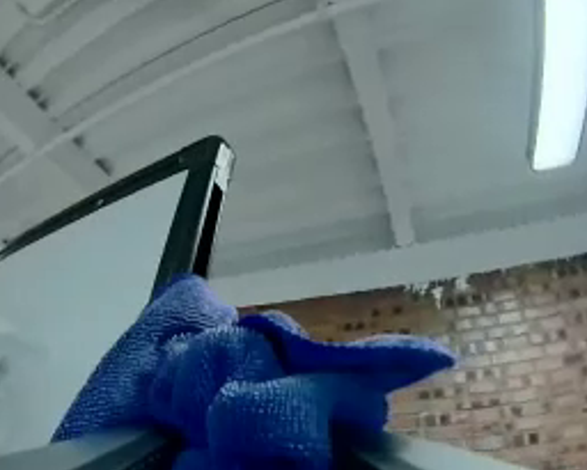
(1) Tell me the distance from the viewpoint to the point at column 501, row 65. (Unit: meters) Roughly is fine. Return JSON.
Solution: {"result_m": 1.3}
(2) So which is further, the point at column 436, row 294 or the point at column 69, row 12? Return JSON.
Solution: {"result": "point at column 436, row 294"}
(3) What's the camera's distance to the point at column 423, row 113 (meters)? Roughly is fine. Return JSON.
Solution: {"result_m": 1.5}
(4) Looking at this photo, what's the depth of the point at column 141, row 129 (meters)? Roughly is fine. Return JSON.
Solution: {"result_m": 1.6}
